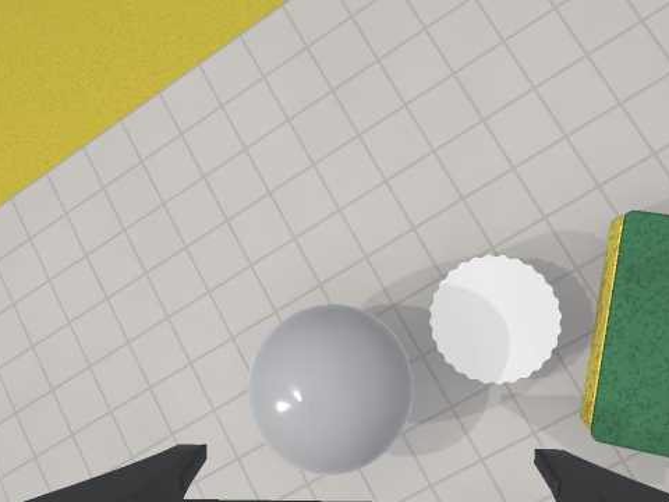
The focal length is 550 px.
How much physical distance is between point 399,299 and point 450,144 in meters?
0.074

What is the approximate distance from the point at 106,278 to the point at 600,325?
0.784ft

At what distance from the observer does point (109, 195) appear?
0.297m

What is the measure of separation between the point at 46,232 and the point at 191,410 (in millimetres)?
125

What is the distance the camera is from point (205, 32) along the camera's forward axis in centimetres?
124.5

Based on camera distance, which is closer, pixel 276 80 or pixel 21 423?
pixel 276 80

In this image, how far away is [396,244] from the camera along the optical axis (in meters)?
0.253

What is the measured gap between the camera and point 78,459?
11.60 inches

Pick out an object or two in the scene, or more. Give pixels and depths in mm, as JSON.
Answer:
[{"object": "cap", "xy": [495, 320], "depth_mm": 217}, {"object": "ball", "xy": [331, 389], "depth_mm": 191}]

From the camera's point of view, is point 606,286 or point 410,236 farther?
point 410,236

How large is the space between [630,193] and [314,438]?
16.3 centimetres

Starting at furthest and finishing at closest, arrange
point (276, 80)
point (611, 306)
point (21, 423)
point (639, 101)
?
point (21, 423) > point (276, 80) > point (639, 101) > point (611, 306)

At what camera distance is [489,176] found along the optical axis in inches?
9.55

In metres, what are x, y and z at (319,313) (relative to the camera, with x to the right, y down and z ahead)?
(-0.005, 0.024, 0.213)

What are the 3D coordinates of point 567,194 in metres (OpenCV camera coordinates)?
(0.101, -0.025, 0.233)

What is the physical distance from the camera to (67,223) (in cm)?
30.3

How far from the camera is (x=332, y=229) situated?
26.2cm

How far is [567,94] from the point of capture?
0.770ft
